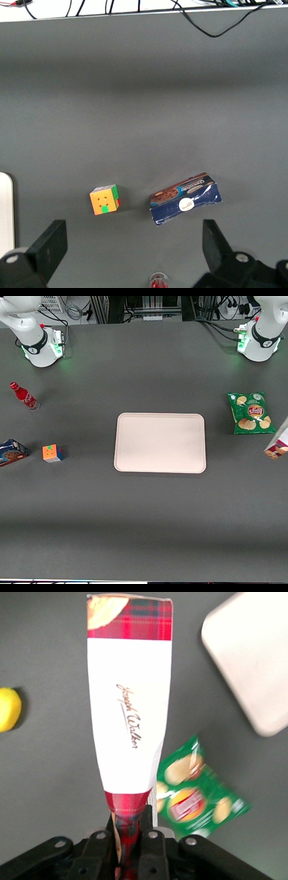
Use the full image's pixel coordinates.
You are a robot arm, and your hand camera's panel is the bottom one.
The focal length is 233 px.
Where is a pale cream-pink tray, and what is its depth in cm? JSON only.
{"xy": [278, 657], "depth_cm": 43.5}
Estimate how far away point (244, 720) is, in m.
0.466
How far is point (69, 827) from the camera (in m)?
0.483
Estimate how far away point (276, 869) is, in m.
0.530
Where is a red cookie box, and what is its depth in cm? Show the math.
Location: (128, 712)
Edges: (93, 736), (163, 736)
Apparent span = 163 − 93 = 70 px
Actual span ≈ 3.4 cm
Depth = focal length × actual span ÷ apparent span = 233 × 3.4 ÷ 70 = 11.3 cm
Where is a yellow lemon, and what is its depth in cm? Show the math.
Location: (0, 709)
Edges: (1, 688), (1, 732)
Apparent span = 732 − 688 = 44 px
Actual span ≈ 7.8 cm
Depth = focal length × actual span ÷ apparent span = 233 × 7.8 ÷ 44 = 41.3 cm
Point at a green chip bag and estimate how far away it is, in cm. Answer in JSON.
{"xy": [196, 795], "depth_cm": 44.2}
